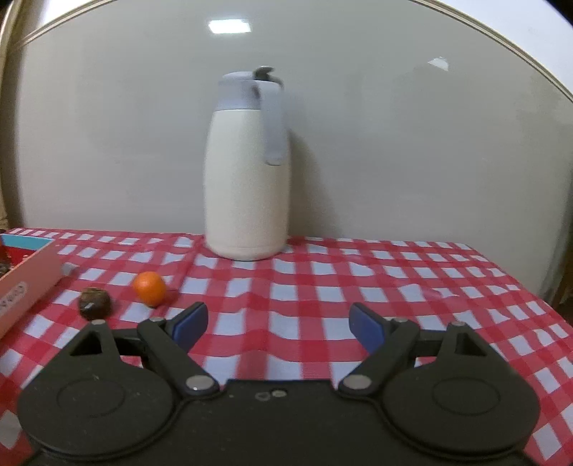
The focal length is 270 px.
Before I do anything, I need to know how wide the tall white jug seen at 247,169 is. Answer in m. around 0.123 m
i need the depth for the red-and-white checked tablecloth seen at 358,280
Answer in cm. around 34.8 cm
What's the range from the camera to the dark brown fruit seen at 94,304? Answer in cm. around 22.5 cm
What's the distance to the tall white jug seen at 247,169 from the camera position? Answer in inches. around 13.2 in
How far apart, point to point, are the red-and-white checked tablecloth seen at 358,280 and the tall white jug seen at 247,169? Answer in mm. around 208 mm
